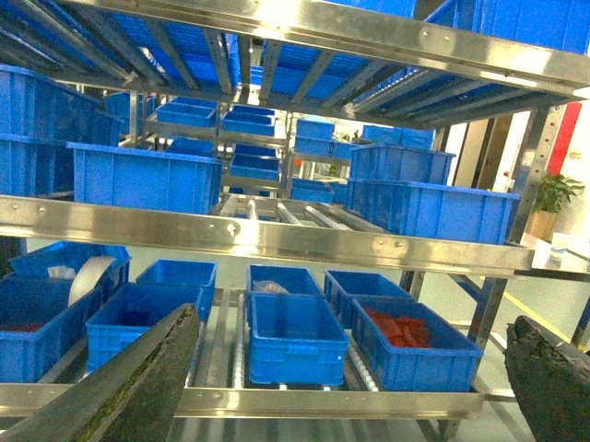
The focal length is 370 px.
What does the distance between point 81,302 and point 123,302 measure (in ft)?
0.594

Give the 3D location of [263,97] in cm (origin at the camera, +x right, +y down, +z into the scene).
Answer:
(-19.3, -63.8, 178.6)

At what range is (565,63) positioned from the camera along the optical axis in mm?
970

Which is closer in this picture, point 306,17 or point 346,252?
point 306,17

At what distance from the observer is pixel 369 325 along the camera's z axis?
1.440 metres

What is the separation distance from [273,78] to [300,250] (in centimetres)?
72.5

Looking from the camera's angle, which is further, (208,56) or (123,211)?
(208,56)

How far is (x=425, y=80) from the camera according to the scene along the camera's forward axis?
1235mm

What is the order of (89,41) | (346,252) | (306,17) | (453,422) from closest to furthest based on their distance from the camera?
(306,17) < (346,252) < (89,41) < (453,422)

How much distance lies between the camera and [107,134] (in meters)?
1.467

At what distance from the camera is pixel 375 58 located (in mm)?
892

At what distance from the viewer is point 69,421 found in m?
0.064

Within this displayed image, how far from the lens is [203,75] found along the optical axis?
158.1cm

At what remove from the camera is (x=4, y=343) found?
101.8 centimetres

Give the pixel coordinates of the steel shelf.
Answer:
[277,235]

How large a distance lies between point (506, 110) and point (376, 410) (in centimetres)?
115.3

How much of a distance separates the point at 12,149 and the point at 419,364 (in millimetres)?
1349

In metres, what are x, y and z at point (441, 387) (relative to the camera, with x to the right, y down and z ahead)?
(0.493, 0.569, 1.312)
